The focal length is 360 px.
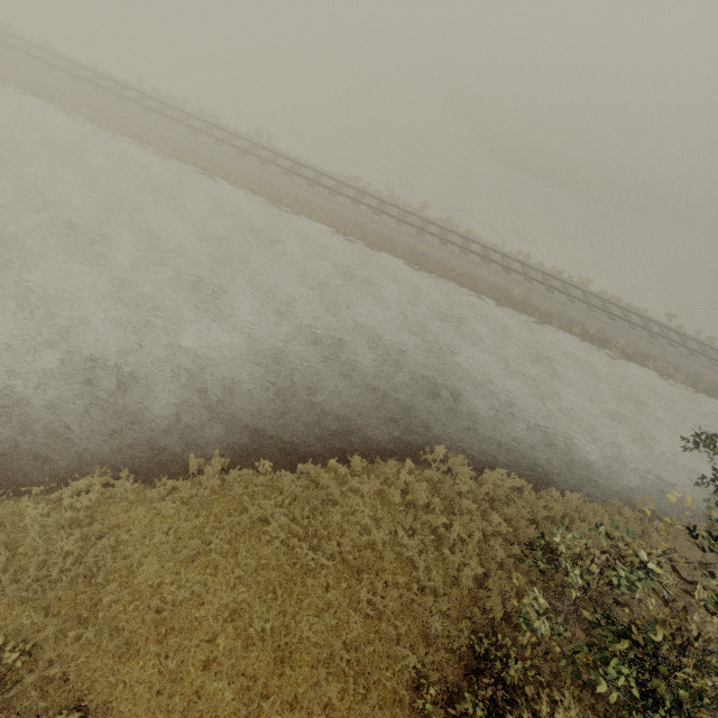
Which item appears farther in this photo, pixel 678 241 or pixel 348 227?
pixel 678 241

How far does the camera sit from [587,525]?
1134cm

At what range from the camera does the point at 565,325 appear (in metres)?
20.6

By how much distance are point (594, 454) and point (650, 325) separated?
1355 centimetres

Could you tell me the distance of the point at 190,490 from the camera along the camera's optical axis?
8.59 m

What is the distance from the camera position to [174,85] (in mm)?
27266

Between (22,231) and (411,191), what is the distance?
23422 mm

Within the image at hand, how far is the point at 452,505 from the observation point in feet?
36.0

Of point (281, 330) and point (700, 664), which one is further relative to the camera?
point (281, 330)

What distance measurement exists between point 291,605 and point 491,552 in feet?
17.9

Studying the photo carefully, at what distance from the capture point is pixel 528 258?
2494 centimetres

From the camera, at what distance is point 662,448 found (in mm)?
16438

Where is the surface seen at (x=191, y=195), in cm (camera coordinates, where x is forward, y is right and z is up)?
(1805, -843, 821)

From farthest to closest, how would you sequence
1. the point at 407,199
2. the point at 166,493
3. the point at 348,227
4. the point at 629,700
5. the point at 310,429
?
1. the point at 407,199
2. the point at 348,227
3. the point at 310,429
4. the point at 166,493
5. the point at 629,700

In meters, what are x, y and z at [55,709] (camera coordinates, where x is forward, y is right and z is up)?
(5.89, -4.98, -5.76)

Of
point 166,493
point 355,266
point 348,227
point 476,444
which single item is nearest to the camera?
point 166,493

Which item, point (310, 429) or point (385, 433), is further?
point (385, 433)

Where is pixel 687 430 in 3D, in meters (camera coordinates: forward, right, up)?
(18.08, 16.52, -3.59)

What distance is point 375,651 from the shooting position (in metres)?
7.99

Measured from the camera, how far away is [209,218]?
17234 millimetres
